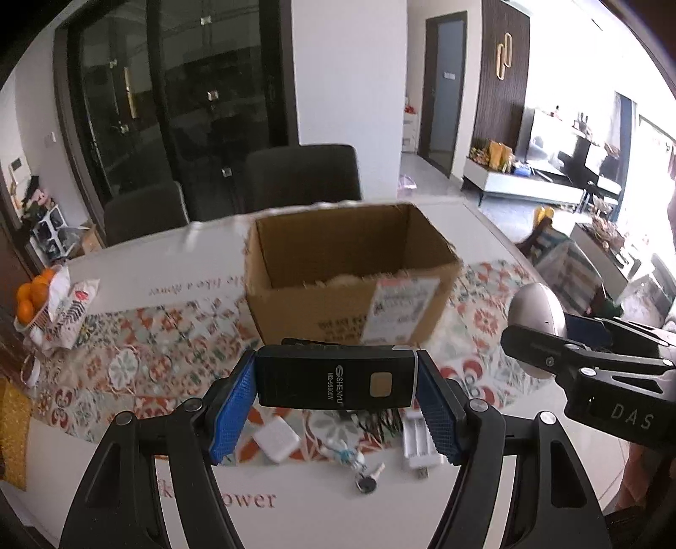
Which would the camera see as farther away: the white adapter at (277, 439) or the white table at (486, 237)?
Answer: The white table
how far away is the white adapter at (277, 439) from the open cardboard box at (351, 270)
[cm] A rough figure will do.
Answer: 29 cm
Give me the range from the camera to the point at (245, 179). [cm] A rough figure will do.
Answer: 76 cm
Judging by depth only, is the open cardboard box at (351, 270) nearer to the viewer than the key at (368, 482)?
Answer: No
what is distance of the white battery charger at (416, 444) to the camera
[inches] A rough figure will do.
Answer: 10 in
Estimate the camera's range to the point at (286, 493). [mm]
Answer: 228 mm
